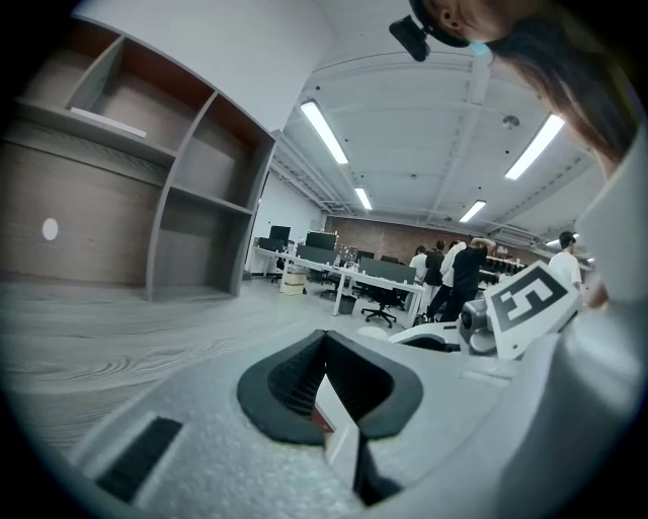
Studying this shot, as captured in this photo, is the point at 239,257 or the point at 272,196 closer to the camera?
the point at 239,257

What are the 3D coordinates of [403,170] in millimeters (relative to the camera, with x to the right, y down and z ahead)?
(1588, -1738, 2681)

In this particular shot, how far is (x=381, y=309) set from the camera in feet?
8.567

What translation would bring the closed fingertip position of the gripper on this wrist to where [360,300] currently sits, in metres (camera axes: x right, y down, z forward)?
(0.908, 1.085, 3.681)

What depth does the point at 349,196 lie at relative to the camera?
4.485m

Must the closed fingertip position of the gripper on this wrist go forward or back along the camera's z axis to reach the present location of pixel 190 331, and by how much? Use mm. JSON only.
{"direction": "forward", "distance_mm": 103}

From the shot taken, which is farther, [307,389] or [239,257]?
[239,257]

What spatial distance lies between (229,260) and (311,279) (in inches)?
188.27

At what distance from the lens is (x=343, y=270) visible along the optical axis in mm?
2435

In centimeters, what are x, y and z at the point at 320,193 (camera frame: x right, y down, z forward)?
(-14.8, -195.4, 453.1)

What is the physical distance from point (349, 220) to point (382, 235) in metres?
1.233

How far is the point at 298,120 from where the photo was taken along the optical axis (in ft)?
5.731

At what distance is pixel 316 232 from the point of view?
2.863m

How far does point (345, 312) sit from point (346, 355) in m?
2.752

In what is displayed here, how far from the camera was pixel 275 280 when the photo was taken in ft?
13.256

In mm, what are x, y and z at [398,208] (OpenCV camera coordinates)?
(2217, -1456, 4280)

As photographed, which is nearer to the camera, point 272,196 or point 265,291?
point 265,291

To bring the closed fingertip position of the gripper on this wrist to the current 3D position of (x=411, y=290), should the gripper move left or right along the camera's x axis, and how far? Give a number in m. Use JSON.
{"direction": "right", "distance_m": 1.161}

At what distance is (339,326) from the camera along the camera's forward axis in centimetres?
211.6

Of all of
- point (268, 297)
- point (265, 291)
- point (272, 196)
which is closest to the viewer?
point (268, 297)

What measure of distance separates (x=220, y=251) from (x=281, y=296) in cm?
259.1

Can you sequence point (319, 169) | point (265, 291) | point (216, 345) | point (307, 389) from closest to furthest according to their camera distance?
point (307, 389)
point (216, 345)
point (265, 291)
point (319, 169)

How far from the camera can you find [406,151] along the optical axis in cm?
214.2

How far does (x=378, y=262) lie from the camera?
87.09 inches

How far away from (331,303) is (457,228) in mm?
4458

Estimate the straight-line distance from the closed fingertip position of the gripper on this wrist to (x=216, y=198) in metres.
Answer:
0.424

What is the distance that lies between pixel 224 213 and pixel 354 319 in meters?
2.491
